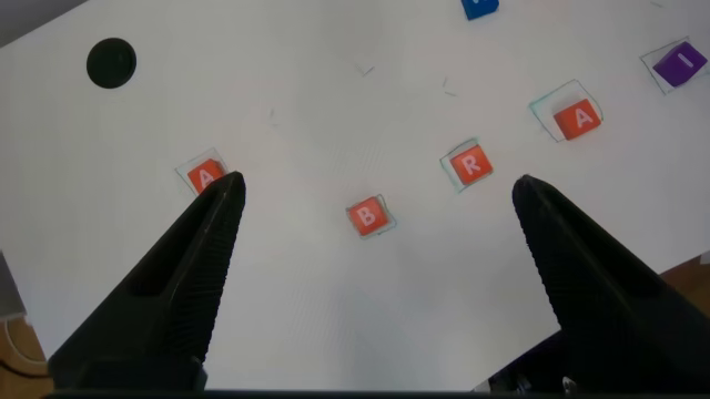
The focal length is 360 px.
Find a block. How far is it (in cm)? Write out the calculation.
Position in the image: (578, 120)
Edges: (571, 106), (584, 132)
Span in the image = √((584 - 571)² + (132 - 106)²) = 29 px
True span ≈ 2.8 cm
Distance = focal length · true span / span in the image = 360 · 2.8 / 29 = 34.8 cm
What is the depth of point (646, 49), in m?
0.364
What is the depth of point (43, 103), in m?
0.402
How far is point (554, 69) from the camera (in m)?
0.368
